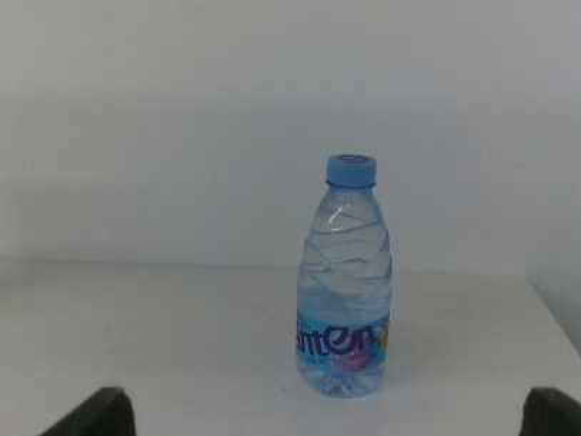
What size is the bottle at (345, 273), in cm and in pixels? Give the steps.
Physical size ≈ 16.7 cm
Opposite edges: (339, 396), (351, 155)
Apparent size = √((351 − 339)² + (396 − 155)²) = 241 px
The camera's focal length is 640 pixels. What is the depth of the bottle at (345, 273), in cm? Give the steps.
Distance = focal length × physical size / apparent size = 640 × 16.7 / 241 = 44.3 cm
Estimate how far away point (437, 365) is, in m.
0.508
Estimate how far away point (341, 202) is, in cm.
42.3
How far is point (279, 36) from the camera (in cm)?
59.1
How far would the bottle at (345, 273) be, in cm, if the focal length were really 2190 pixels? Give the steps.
Distance = focal length × physical size / apparent size = 2190 × 16.7 / 241 = 151.8 cm
